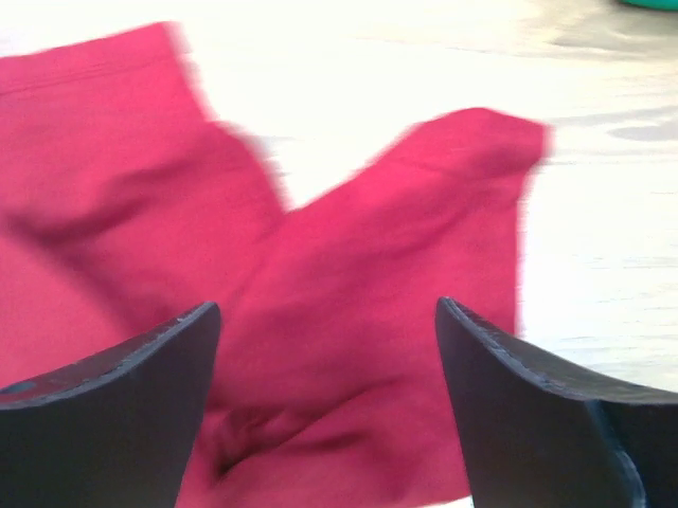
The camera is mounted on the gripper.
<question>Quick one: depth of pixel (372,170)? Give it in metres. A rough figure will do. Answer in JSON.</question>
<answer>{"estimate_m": 0.24}</answer>
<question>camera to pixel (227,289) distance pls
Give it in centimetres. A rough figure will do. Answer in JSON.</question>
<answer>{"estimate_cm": 23}</answer>
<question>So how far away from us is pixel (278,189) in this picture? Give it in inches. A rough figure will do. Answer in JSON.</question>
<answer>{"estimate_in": 9}</answer>
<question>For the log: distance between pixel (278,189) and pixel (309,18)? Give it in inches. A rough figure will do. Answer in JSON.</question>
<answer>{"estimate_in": 4}</answer>
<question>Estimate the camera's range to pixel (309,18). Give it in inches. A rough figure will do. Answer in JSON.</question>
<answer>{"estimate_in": 10}</answer>
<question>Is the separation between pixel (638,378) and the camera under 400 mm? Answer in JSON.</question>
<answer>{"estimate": true}</answer>
